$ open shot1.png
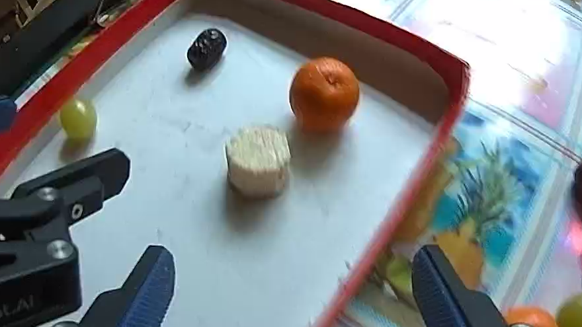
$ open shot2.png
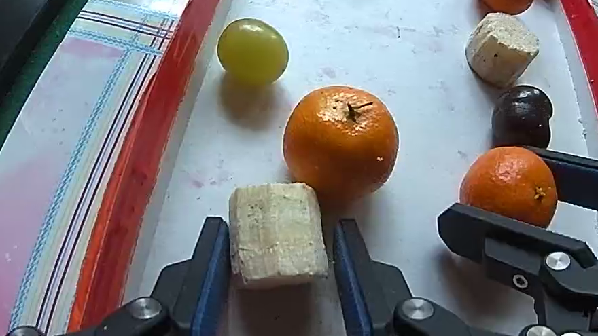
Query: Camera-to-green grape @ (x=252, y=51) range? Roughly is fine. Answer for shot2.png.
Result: 0.14 meters
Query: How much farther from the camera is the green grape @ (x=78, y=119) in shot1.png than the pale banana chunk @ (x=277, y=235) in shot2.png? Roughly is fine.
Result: 0.10 meters
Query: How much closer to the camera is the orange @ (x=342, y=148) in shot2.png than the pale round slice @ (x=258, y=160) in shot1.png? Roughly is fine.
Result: 0.07 meters
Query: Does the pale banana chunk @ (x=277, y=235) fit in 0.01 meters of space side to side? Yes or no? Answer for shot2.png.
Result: no
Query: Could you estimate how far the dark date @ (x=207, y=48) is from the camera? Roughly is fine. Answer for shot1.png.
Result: 0.23 meters
